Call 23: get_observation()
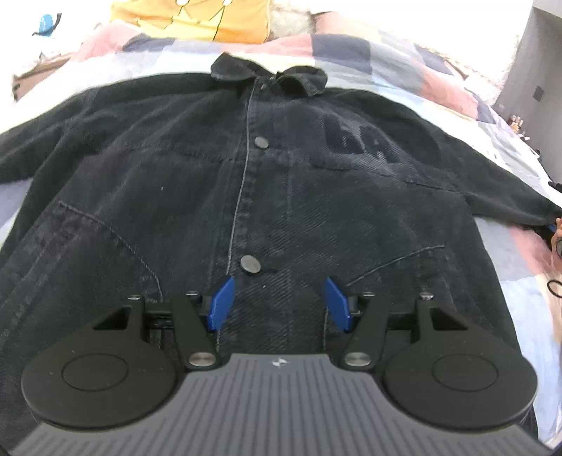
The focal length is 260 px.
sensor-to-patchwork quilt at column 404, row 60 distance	59 cm.
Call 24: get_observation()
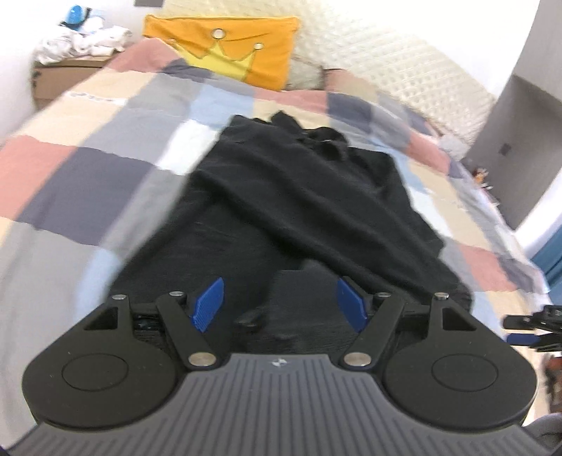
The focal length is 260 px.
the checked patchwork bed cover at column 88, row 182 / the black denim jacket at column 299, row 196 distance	31 cm.
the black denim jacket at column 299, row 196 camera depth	37 cm.
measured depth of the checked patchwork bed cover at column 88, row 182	30 cm.
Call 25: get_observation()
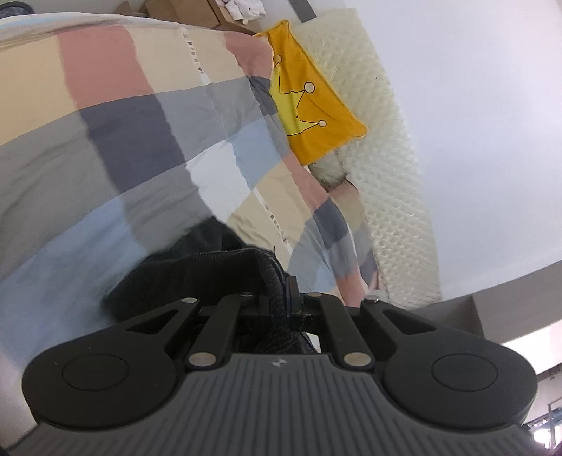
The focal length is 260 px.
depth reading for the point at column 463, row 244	134 cm.
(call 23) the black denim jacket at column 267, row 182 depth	24 cm.
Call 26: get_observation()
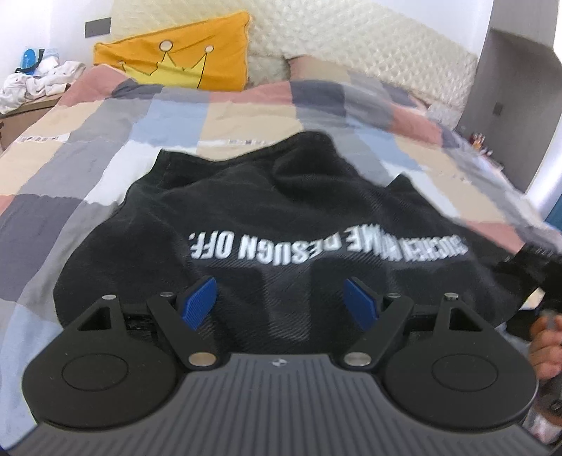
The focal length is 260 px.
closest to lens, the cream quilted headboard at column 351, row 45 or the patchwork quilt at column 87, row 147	The patchwork quilt.
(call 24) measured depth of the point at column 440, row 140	122 cm.
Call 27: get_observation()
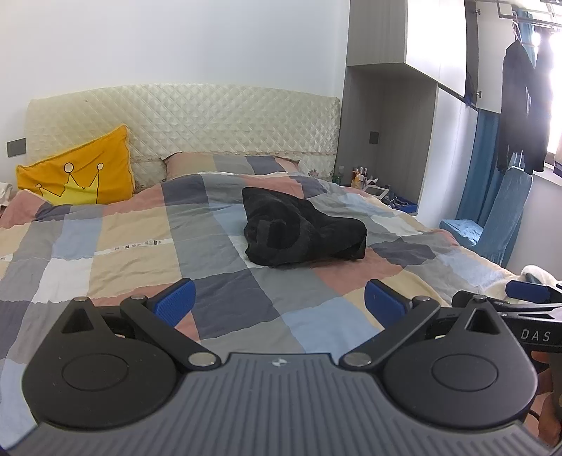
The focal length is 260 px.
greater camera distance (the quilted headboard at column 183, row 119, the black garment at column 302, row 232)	The quilted headboard.
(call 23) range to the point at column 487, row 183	31 cm.
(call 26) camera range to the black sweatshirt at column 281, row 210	27 cm.
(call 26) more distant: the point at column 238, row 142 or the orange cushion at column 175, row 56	The orange cushion at column 175, row 56.
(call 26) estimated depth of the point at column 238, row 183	30 cm.
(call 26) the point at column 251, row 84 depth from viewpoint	97 cm.
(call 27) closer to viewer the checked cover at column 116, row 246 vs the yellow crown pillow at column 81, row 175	The checked cover.
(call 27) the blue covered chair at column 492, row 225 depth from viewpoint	125 cm.
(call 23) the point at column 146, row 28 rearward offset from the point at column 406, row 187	33 cm.
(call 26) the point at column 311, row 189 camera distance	29 cm.
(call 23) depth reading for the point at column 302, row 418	4 cm.
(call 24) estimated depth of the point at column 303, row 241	33 cm.
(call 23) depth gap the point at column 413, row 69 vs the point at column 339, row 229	38 cm.
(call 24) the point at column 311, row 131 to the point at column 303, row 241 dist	41 cm.
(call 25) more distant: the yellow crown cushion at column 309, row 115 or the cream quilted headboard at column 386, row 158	The cream quilted headboard.
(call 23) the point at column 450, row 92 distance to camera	60 cm.
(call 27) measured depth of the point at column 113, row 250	64 cm.
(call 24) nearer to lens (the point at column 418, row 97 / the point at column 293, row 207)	The point at column 293, row 207.
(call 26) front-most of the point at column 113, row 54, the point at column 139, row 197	The point at column 139, row 197.
